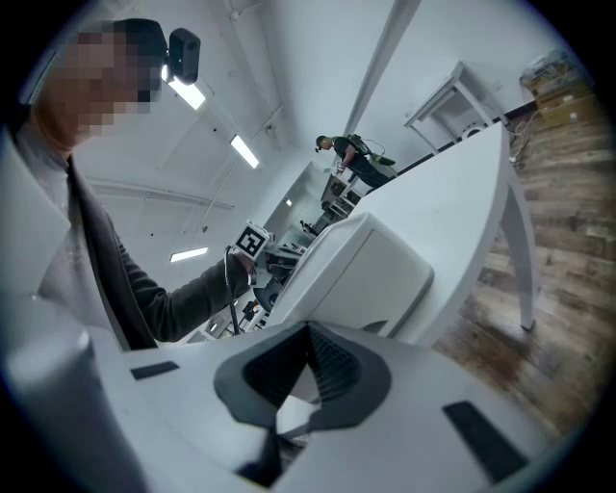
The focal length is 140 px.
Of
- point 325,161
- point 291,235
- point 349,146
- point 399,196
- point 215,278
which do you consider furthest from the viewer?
point 291,235

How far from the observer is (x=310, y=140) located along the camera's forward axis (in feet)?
10.733

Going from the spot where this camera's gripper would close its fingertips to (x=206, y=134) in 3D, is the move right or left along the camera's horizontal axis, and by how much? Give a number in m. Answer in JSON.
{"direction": "left", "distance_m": 1.851}

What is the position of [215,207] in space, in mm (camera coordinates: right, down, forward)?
(-2603, -1136, 3540)

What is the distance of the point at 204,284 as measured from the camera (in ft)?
1.160

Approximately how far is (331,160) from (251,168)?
7.497ft

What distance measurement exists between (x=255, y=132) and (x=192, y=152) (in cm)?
152.5

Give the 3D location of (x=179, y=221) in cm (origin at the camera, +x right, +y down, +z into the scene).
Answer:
(-313.2, -64.1, 279.7)

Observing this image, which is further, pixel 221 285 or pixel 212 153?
pixel 212 153

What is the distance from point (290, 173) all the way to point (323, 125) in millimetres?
1925

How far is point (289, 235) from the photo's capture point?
18.680 feet

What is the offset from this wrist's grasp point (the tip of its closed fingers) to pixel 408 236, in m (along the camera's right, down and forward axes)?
(0.150, -0.070, 0.078)

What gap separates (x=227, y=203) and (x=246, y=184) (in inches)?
33.76

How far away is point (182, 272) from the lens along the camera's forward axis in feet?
13.204

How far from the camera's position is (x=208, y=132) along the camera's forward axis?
189.4cm

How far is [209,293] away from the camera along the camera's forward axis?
35.0 centimetres

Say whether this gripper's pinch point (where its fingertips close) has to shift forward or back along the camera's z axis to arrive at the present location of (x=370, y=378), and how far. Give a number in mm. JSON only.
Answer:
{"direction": "back", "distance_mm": 51}

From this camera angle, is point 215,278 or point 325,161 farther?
point 325,161

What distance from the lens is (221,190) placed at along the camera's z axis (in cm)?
338.3

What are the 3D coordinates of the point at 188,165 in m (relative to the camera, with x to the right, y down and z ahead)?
(-2.263, -1.561, 2.028)

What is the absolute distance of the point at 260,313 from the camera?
223.5 cm

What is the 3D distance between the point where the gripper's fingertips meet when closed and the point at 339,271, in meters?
0.047

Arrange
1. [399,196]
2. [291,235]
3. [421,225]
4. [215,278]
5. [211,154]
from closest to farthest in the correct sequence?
[421,225]
[399,196]
[215,278]
[211,154]
[291,235]

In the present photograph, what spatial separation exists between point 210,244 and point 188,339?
3671mm

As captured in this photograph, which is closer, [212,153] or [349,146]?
[349,146]

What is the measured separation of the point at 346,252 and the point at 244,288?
0.359 metres

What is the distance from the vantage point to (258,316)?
7.328 ft
